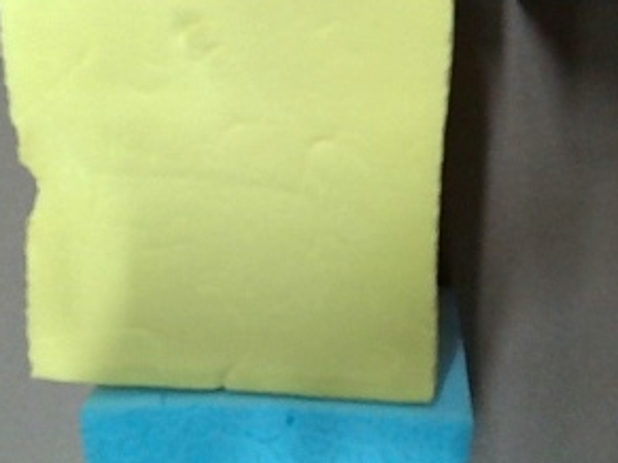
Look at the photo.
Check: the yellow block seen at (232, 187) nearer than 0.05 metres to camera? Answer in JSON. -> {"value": false}
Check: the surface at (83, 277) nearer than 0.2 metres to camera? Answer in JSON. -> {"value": true}
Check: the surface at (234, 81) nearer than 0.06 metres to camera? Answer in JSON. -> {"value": false}
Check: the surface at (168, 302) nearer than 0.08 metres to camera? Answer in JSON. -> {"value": false}
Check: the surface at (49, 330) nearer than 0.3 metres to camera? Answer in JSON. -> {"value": true}
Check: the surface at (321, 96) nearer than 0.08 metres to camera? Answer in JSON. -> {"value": false}
